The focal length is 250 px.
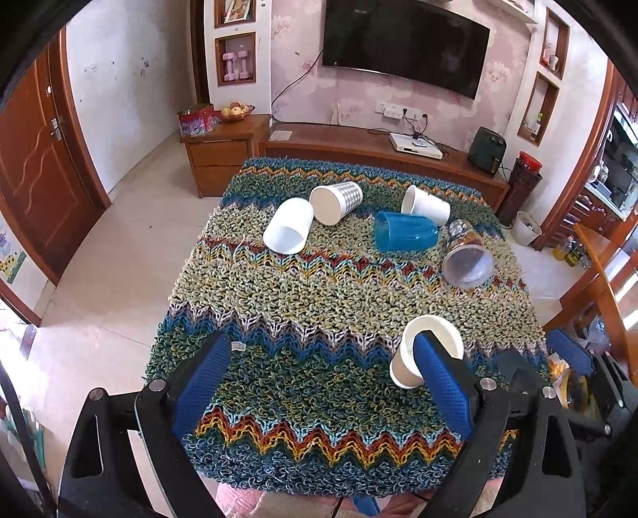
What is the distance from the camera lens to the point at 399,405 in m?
0.26

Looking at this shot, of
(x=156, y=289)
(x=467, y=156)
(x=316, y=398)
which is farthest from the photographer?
(x=467, y=156)

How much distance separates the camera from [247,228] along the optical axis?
0.42m

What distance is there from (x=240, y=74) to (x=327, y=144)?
807mm

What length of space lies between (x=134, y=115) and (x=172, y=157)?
62.8cm

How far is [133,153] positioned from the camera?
1.62 m

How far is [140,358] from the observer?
0.83 meters

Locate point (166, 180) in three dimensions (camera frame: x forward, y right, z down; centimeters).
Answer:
(164.2, -125.9, -70.6)

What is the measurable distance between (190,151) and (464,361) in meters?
1.58

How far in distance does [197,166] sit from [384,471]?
1.62 meters

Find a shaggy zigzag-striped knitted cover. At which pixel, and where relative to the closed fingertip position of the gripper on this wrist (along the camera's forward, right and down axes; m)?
[338,286], offset (0.227, 0.027, -0.006)

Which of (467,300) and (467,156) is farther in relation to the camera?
(467,156)

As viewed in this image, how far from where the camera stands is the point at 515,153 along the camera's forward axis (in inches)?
51.09

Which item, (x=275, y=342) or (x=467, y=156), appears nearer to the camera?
(x=275, y=342)

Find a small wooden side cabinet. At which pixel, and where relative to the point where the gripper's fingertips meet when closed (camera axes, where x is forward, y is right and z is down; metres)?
[222, 148], offset (1.086, -0.557, -0.709)

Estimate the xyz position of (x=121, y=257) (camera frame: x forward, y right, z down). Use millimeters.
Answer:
(1153, -1228, -56)

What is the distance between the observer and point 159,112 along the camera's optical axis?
1755 millimetres

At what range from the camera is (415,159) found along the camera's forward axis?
129.0 centimetres

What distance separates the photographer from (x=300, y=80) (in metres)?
1.28
